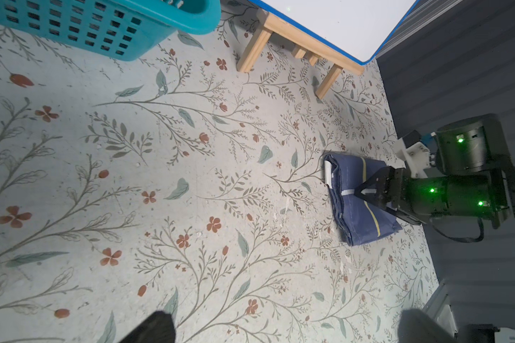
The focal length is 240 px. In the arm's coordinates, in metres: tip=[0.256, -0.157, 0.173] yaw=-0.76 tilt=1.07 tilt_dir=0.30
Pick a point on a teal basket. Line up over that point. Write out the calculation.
Teal basket: at (86, 10)
Where the gripper would land: (160, 306)
Gap right in the image ≈ -0.100 m
Gap up in the image ≈ 0.173 m
Image right, in the arm's axes = (cos(yaw), sin(yaw)) = (cos(-0.76), sin(-0.76)) = (0.725, -0.689)
Image up, in the arm's axes = (-sin(yaw), cos(yaw)) = (0.689, 0.725)
Move = gap right × image right + gap up × image up = -0.100 × (0.725, -0.689) + 0.173 × (0.689, 0.725) = (0.047, 0.194) m
Goal = tip + move = (0.256, -0.157) + (0.047, 0.194) = (0.303, 0.037) m
Length of the move = √(0.047² + 0.194²) = 0.200 m
Already lined up (within 0.02 m)? 0.200 ≥ 0.02, so no
